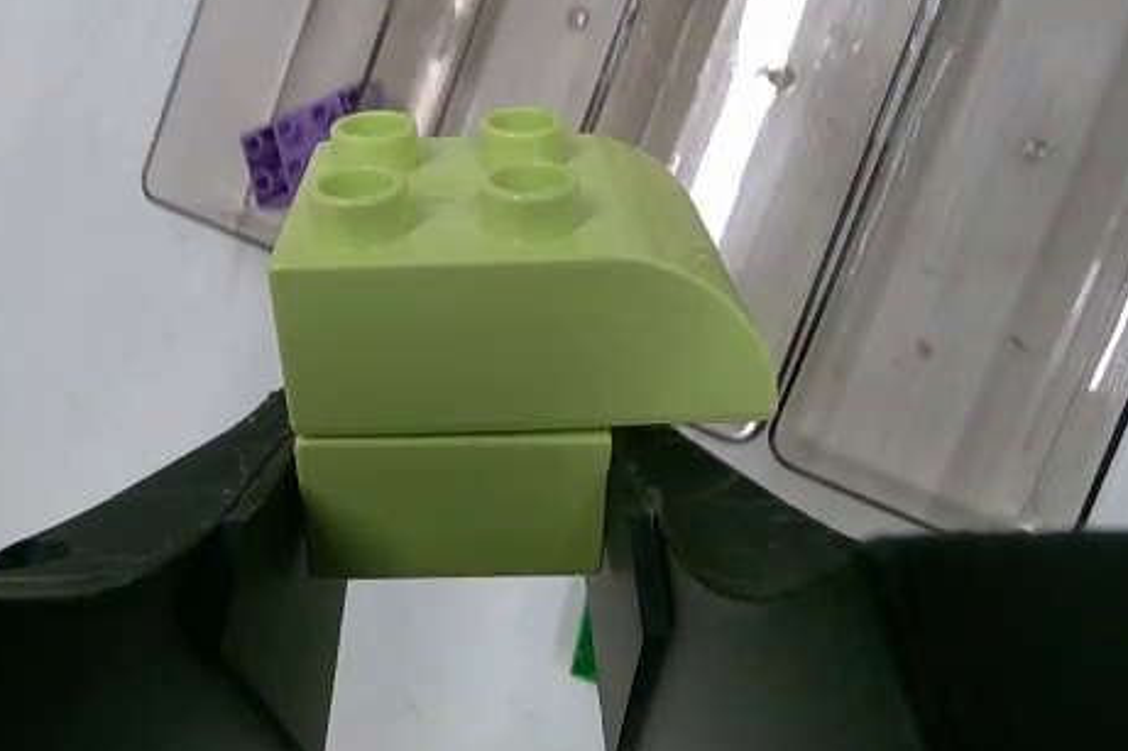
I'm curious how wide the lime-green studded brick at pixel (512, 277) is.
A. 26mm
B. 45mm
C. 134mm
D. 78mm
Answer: B
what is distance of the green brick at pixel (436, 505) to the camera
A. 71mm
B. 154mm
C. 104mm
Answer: C
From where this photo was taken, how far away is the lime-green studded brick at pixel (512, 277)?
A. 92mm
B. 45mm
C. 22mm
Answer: A
